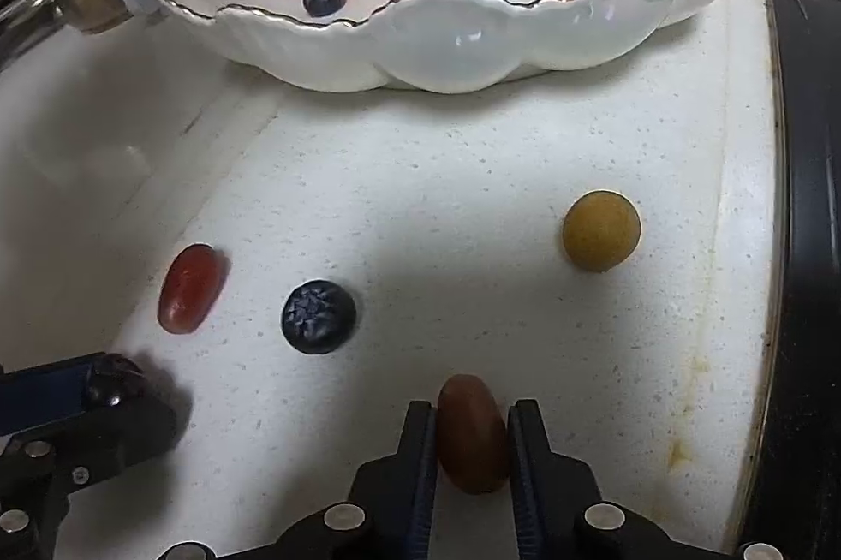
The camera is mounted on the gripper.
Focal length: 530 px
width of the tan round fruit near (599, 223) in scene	2.4 cm
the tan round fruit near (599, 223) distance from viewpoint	14.0 cm
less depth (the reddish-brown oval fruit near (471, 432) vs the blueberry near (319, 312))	the reddish-brown oval fruit
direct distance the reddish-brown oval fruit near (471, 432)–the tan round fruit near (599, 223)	6.5 cm
